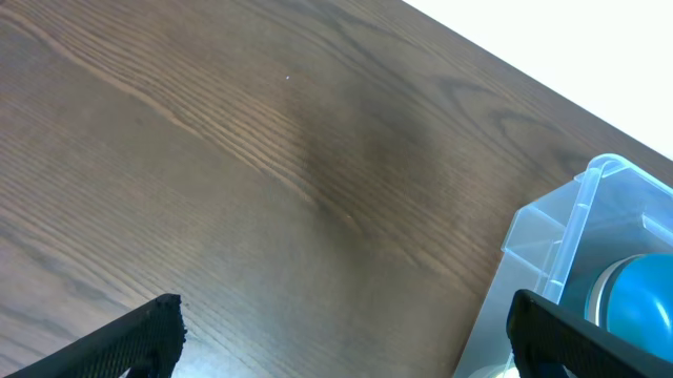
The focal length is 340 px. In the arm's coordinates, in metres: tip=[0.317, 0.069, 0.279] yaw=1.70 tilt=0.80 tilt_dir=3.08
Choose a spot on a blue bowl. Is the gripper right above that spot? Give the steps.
Blue bowl: pixel (636, 299)
Where the gripper would land: (283, 303)
Offset right in the picture ~ 0.339 m
Offset up in the picture ~ 0.007 m
Picture right, in the arm's axes = (cos(yaw), sin(yaw)) = (cos(1.70), sin(1.70)) = (-0.129, 0.992)
Picture up, in the arm's axes = (-sin(yaw), cos(yaw)) = (-0.992, -0.129)
Move = offset right * picture right + offset up * picture up = 0.339 * (-0.129, 0.992) + 0.007 * (-0.992, -0.129) = (-0.051, 0.335) m
Goal = tip + move = (0.317, 0.069) + (-0.051, 0.335) = (0.266, 0.404) m
Distance to move = sqrt((-0.051)**2 + 0.335**2) = 0.339 m
Lined up (within 0.02 m)? 0.339 >= 0.02, so no
